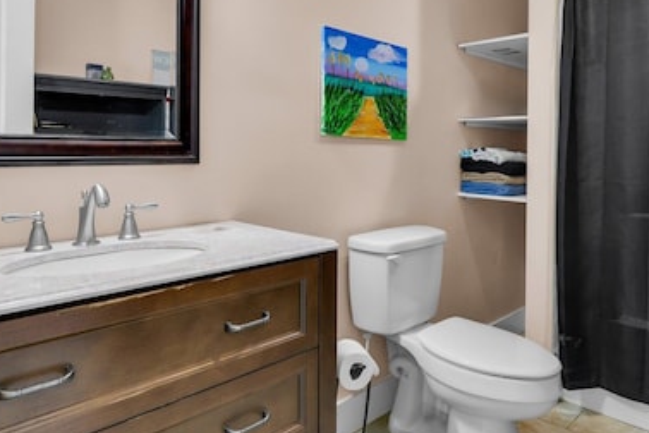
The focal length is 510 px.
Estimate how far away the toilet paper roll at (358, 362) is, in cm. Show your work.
Endpoints: (354, 339), (354, 391)
Actual size ≈ 16.6 cm
Apparent size = 391 − 339 = 52 px
Distance = focal length × actual size ÷ apparent size = 510 × 16.6 ÷ 52 = 162.8 cm
